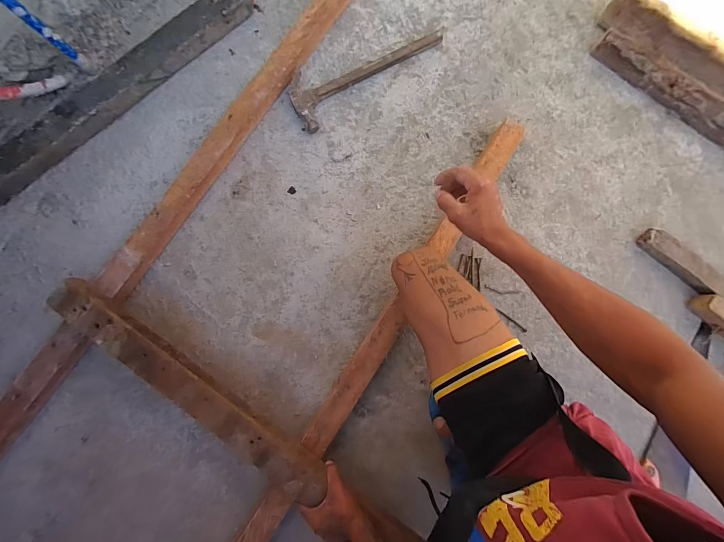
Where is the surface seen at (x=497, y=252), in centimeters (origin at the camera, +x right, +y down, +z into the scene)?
(17.5, -2.4, 42.2)

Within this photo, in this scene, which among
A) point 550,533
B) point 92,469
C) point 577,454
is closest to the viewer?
point 550,533

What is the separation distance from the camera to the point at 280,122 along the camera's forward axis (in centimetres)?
71.8

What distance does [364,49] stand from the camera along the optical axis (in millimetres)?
735

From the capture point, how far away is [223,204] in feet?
2.349

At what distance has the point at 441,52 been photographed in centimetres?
73.5

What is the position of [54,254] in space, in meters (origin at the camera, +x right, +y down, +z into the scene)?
(-0.697, -0.037, 0.734)

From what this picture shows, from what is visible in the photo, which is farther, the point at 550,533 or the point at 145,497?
the point at 145,497

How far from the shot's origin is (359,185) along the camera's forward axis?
0.710 m

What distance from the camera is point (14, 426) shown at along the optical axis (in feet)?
2.081

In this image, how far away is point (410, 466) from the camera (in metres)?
0.666

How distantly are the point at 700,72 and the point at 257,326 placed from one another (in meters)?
1.103

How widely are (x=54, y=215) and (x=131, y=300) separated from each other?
0.959ft

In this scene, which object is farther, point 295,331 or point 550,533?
point 295,331

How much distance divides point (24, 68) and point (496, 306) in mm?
1118

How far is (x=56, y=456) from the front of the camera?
673mm

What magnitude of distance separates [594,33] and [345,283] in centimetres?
79.8

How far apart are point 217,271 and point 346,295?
0.928 ft

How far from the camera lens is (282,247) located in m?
0.700

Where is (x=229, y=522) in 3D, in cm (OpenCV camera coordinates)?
(-27.2, 51.6, 66.5)

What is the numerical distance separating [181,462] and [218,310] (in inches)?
12.75

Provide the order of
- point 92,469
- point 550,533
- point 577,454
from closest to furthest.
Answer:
point 550,533 → point 577,454 → point 92,469

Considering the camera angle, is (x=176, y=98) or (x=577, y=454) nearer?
(x=577, y=454)
